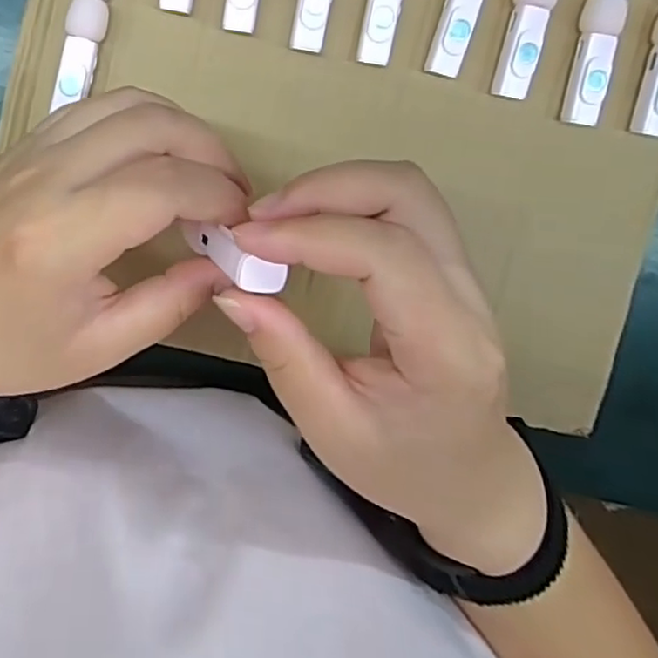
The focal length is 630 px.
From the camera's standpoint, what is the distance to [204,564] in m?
0.255

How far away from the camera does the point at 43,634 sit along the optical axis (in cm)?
20.9

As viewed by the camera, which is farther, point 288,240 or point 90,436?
point 90,436

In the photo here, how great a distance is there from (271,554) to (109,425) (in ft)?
0.290

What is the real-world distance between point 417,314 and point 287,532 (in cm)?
13.3

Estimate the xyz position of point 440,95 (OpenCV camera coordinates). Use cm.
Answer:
(5.7, -12.2, 32.4)

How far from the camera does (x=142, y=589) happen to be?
0.236 m

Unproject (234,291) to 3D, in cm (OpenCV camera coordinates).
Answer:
(-2.9, -1.2, 19.3)

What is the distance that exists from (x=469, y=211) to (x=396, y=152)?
0.175 feet

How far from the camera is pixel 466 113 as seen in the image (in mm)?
331

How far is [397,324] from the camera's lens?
0.182 metres

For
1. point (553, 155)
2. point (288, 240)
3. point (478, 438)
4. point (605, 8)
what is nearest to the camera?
point (288, 240)

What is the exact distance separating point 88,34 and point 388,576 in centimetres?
26.3

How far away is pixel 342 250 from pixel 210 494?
0.482 feet

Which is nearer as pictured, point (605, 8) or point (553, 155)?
point (605, 8)

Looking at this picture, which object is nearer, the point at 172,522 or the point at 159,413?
the point at 172,522

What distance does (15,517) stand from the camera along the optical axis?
0.759 ft

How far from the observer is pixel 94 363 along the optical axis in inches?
8.17

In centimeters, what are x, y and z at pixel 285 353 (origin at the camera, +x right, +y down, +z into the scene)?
(-1.4, 0.6, 19.7)

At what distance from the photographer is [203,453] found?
0.983 ft

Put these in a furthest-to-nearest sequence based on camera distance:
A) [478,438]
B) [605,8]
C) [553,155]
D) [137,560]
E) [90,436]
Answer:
[553,155] > [605,8] > [90,436] > [137,560] > [478,438]

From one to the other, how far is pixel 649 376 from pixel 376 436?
0.319 metres

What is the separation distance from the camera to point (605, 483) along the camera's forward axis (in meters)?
0.482
